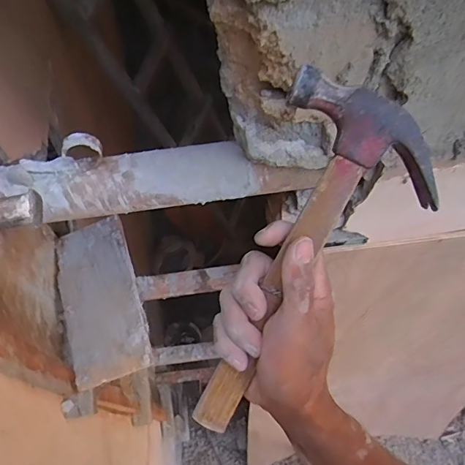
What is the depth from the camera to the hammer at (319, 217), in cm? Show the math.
Edges: (324, 75), (215, 432)
Physical size across the line of sight ≈ 26.9 cm
Size in pixels = √((324 − 215)² + (432 − 75)²) = 373 px
Focal length ≈ 420 px
Distance = focal length × physical size / size in pixels = 420 × 26.9 / 373 = 30.3 cm
